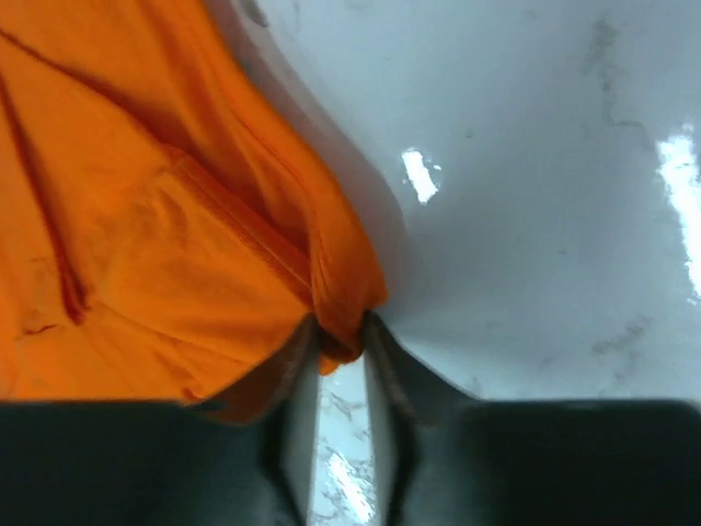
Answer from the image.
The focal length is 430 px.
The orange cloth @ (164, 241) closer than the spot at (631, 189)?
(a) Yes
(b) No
b

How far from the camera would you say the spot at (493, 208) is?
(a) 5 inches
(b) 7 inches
a

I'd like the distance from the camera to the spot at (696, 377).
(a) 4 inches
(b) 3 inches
a

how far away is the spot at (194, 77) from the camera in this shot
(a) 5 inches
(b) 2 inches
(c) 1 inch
a

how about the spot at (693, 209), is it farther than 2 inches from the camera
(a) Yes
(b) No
a

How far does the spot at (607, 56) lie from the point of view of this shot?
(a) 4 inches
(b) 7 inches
a

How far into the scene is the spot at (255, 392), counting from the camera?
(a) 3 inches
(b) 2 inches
a

